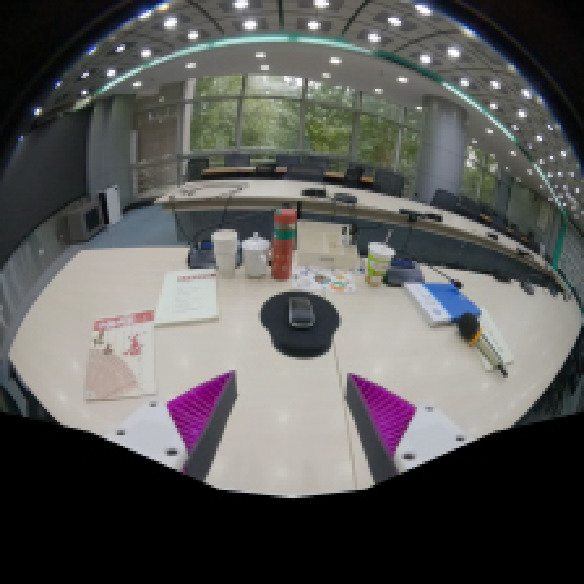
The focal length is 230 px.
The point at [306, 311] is 2.3 cm above the table.
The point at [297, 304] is 2.2 cm above the table.
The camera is 40.7 cm above the table.
